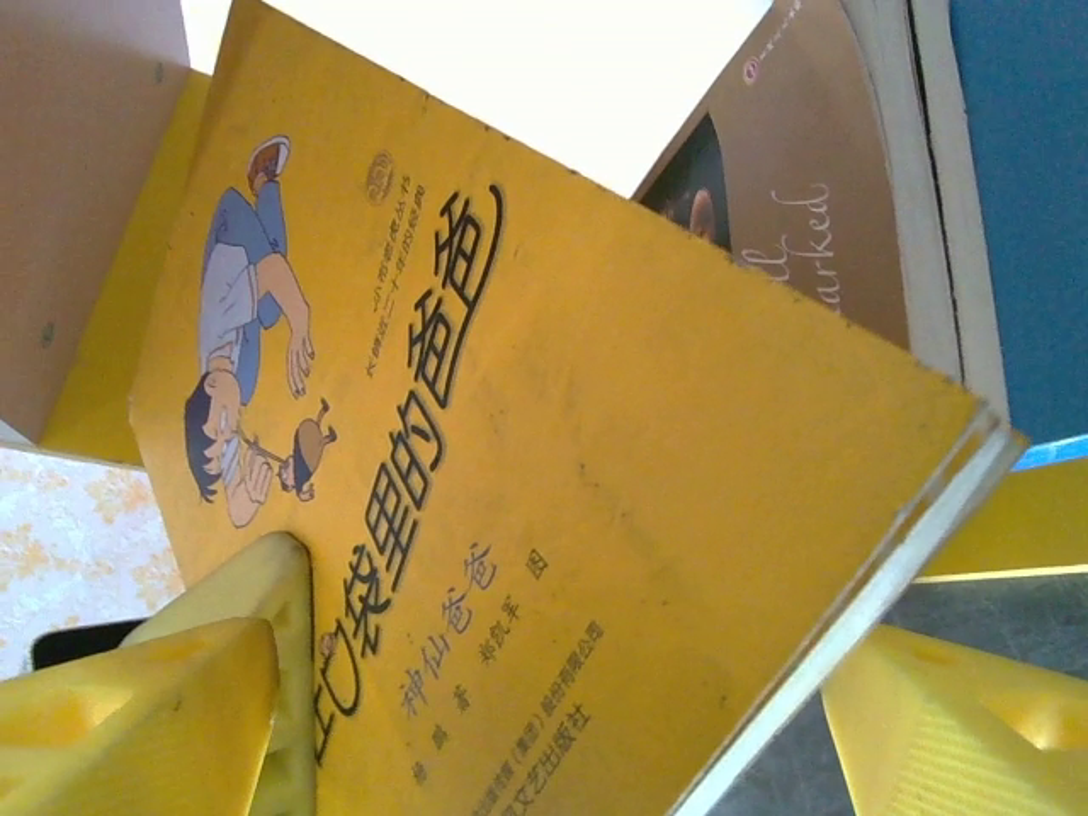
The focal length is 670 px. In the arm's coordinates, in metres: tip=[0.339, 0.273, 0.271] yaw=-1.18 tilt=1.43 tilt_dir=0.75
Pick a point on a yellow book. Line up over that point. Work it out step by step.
Yellow book: pixel (606, 488)
Where the gripper would land: (553, 652)
Offset right in the picture ~ 0.028 m
Offset up in the picture ~ 0.010 m
Picture right, in the arm's axes = (cos(yaw), sin(yaw)) = (cos(-1.18), sin(-1.18)) = (0.381, -0.925)
Picture up, in the arm's axes = (-sin(yaw), cos(yaw)) = (0.925, 0.381)
Move = offset right * picture right + offset up * picture up = 0.028 * (0.381, -0.925) + 0.010 * (0.925, 0.381) = (0.020, -0.022) m
New position = tip + move = (0.339, 0.273) + (0.020, -0.022) = (0.359, 0.251) m
Length of the move = sqrt(0.020**2 + (-0.022)**2) = 0.030 m
Lined up before moving (within 0.02 m)? 0.030 >= 0.02, so no
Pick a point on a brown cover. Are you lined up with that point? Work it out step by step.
Brown cover: pixel (779, 145)
Where the gripper would land: (553, 652)
Offset right in the picture ~ 0.020 m
Offset up in the picture ~ 0.162 m
Picture right, in the arm's axes = (cos(yaw), sin(yaw)) = (cos(-1.18), sin(-1.18)) = (0.381, -0.925)
Picture up, in the arm's axes = (-sin(yaw), cos(yaw)) = (0.925, 0.381)
Move = offset right * picture right + offset up * picture up = 0.020 * (0.381, -0.925) + 0.162 * (0.925, 0.381) = (0.157, 0.043) m
New position = tip + move = (0.339, 0.273) + (0.157, 0.043) = (0.496, 0.316) m
Length of the move = sqrt(0.157**2 + 0.043**2) = 0.163 m
Lined up (within 0.02 m)? 0.163 >= 0.02, so no
